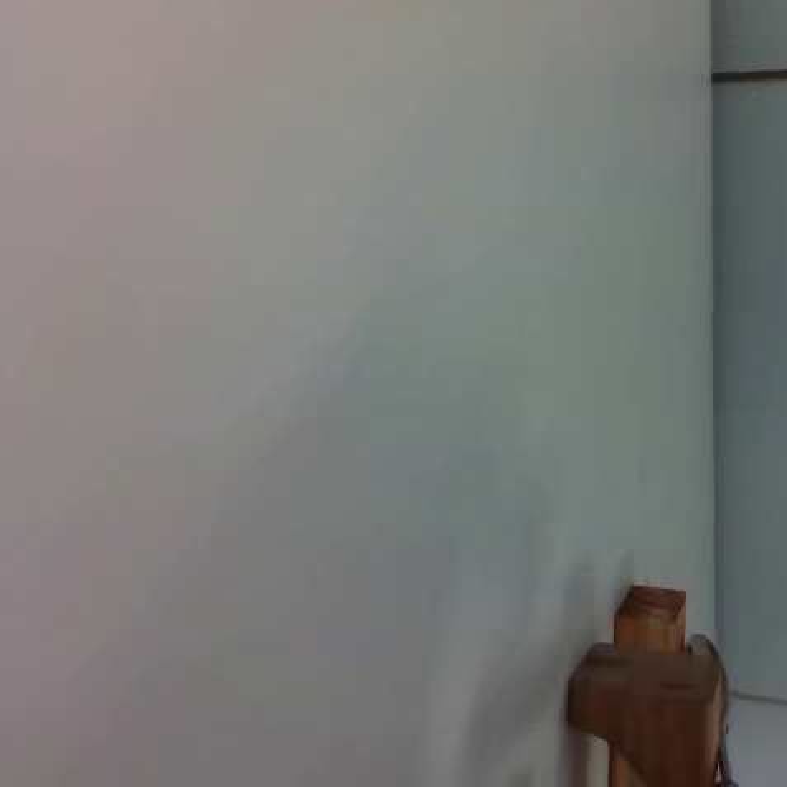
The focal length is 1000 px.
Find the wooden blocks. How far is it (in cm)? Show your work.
Position in the image: (647, 706)
Endpoints: (568, 708), (711, 724)
Size in the image = √((711 − 568)² + (724 − 708)²) = 144 px
Actual size ≈ 3.0 cm
Depth = focal length × actual size / size in the image = 1000 × 3.0 / 144 = 20.8 cm
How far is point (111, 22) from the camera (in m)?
0.071
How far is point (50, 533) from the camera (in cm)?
6.8
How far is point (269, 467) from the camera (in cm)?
9.5
